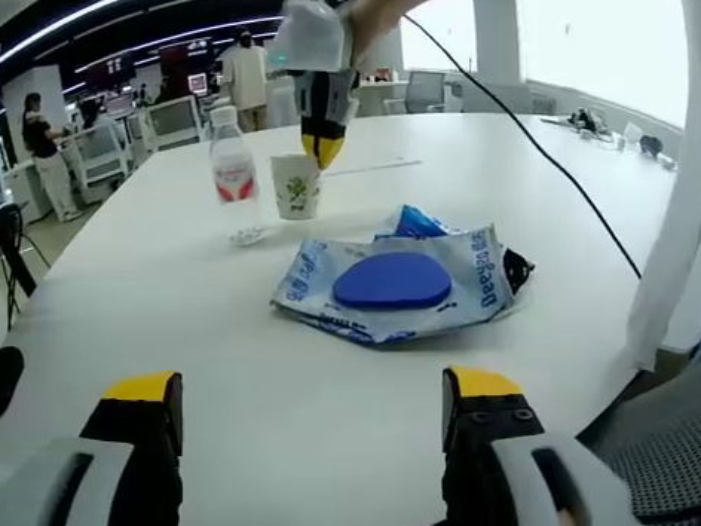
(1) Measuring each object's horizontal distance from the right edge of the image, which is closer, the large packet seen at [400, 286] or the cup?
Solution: the large packet
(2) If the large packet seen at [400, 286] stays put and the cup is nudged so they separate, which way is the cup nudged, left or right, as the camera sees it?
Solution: left
